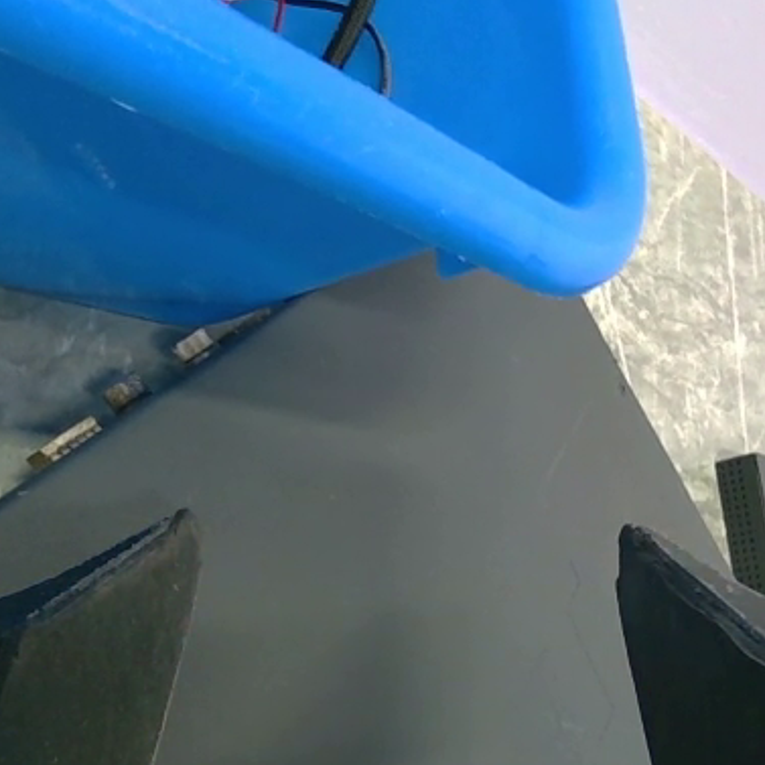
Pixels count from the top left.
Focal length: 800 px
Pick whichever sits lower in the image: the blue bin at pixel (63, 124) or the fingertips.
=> the fingertips
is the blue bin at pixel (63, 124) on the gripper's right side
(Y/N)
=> N
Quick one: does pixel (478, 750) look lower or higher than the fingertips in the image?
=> lower
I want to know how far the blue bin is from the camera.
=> 0.118 meters
